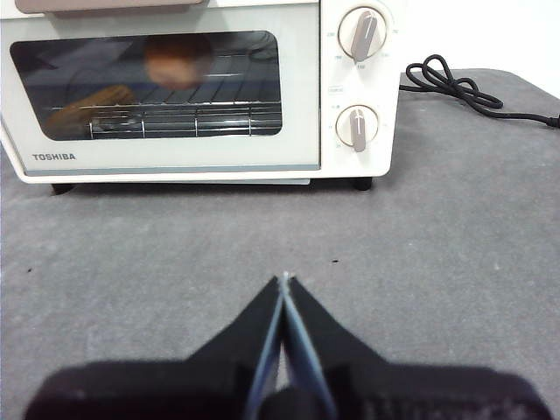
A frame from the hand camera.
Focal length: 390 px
Question: Tell me the distance between the point at x=436, y=244 and the point at x=292, y=156. Report lengths in mm.
Answer: Around 147 mm.

Question: Tell me the distance between the point at x=388, y=252 and the point at x=79, y=220. Report lengths in mm.
Answer: Around 284 mm.

Question: Tell me the distance between the point at x=439, y=398 and the point at x=487, y=101. Report lengths in mm.
Answer: Around 638 mm.

Question: Farther one, the point at x=439, y=398 or the point at x=292, y=156?
Answer: I think the point at x=292, y=156.

Question: For the point at x=487, y=101 and the point at x=436, y=244, which is farther from the camera?
Answer: The point at x=487, y=101, by depth.

Question: How far does the camera sit from the point at x=208, y=283? Report lengths in mm.
Answer: Roughly 300 mm.

Question: Is the point at x=79, y=220 nearer the camera than the point at x=388, y=252 is?
Answer: no

